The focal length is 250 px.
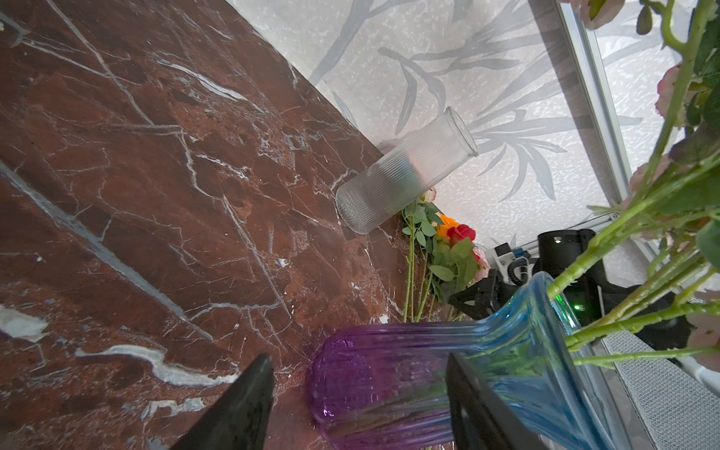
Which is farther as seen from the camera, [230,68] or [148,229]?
[230,68]

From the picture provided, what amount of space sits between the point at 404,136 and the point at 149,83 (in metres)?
0.481

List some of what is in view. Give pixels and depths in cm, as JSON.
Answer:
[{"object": "ribbed vase", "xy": [409, 378], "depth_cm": 19.0}]

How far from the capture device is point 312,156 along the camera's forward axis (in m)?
0.407

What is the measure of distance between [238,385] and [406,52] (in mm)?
552

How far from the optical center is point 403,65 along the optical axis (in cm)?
49.8

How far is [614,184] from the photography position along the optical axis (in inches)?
25.16

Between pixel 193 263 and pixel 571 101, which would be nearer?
pixel 193 263

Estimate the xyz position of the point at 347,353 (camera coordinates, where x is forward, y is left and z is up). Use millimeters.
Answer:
(233, 10, -112)

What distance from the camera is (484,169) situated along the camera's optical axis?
0.661 meters

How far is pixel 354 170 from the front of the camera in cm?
48.1

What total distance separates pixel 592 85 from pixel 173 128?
2.212 feet

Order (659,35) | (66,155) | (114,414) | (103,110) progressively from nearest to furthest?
(114,414), (66,155), (103,110), (659,35)

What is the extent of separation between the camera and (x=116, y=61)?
0.810 feet

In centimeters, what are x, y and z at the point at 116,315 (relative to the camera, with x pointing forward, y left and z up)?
(17.7, 17.0, -6.0)

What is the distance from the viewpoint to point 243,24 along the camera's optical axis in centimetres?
41.6

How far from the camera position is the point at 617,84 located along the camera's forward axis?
496 millimetres

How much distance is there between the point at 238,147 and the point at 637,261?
3.121 ft
